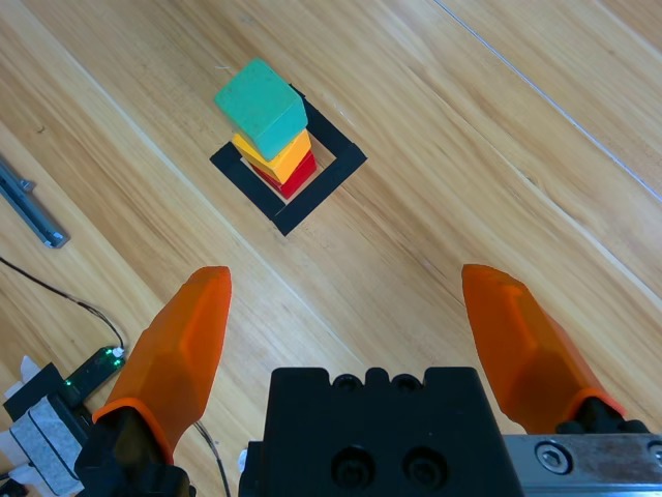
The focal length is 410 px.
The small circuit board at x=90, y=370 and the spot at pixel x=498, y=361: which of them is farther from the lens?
small circuit board at x=90, y=370
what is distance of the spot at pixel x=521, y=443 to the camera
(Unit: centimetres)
7.6
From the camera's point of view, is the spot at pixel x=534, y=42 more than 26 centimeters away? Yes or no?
yes
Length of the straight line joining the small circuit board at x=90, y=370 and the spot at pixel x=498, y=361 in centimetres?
34.8
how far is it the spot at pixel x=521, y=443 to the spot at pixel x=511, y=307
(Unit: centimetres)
4.6
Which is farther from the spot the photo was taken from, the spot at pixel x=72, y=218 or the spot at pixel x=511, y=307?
spot at pixel x=72, y=218
